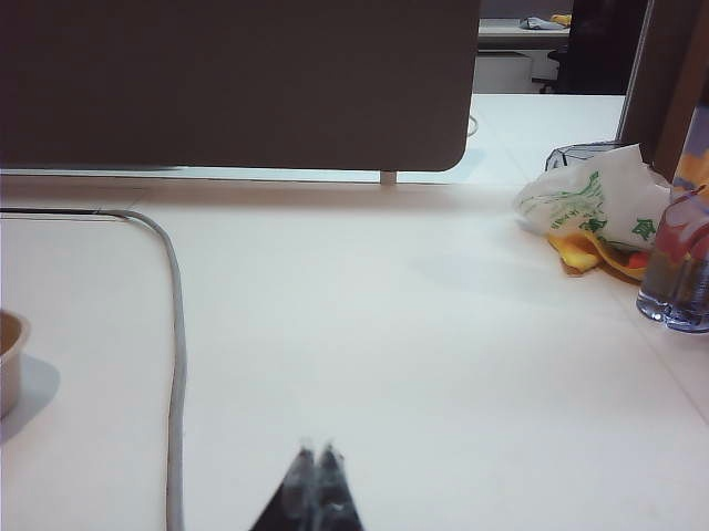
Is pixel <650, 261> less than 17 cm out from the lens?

No

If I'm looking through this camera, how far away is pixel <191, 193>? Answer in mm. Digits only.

662

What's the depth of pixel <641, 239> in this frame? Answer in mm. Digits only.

444

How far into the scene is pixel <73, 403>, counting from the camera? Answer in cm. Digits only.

32.6

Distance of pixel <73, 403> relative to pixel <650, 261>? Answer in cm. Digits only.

43.6

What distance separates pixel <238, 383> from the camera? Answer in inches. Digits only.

13.4

